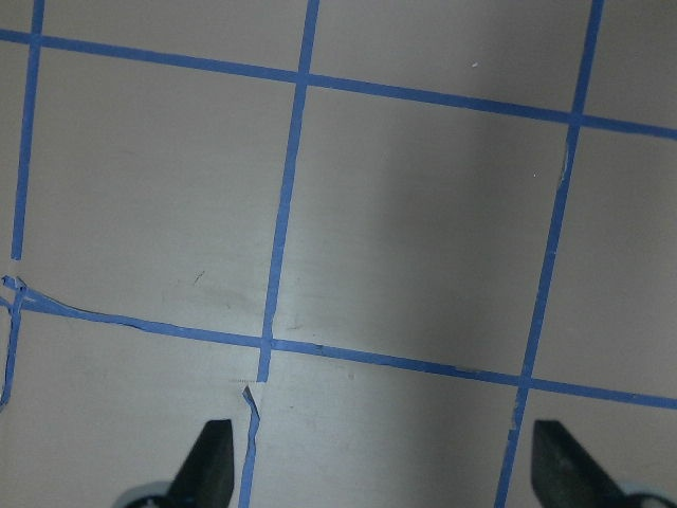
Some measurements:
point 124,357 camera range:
0.456 m
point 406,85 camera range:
0.426 m
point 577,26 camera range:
0.418 m
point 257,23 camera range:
0.423 m
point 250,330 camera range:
0.452 m
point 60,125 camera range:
0.435 m
